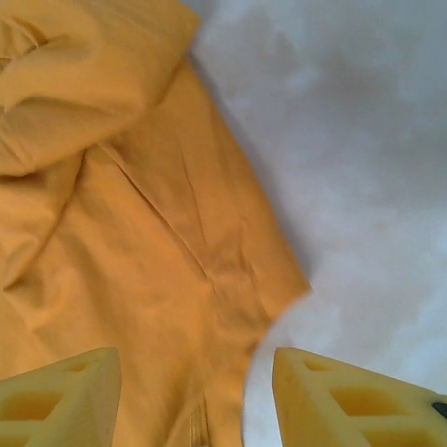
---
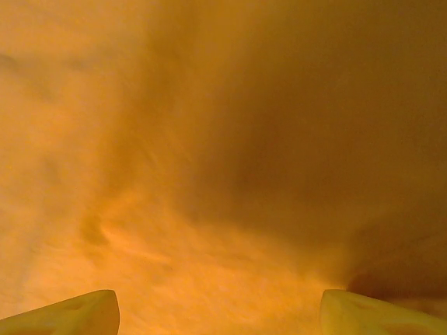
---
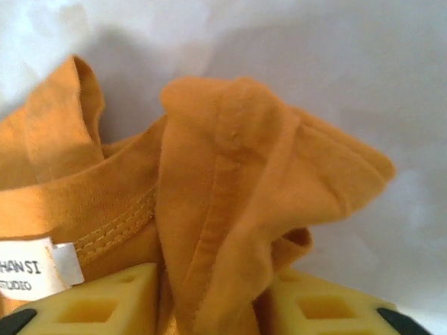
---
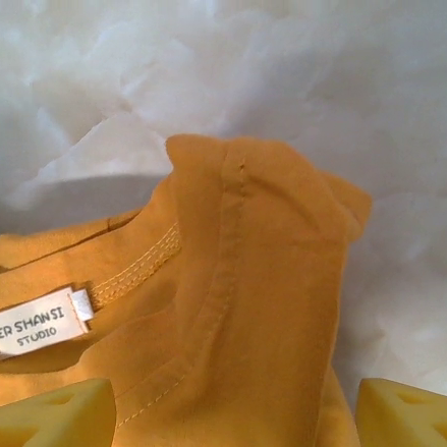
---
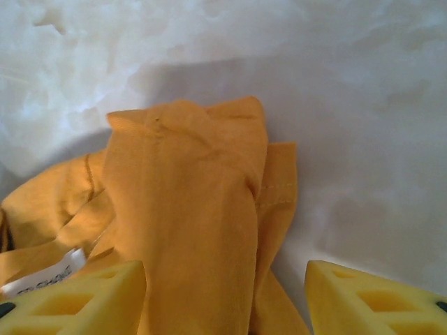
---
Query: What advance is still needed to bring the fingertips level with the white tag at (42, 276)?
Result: 21 mm
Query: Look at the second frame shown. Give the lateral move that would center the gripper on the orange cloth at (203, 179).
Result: 6 mm left
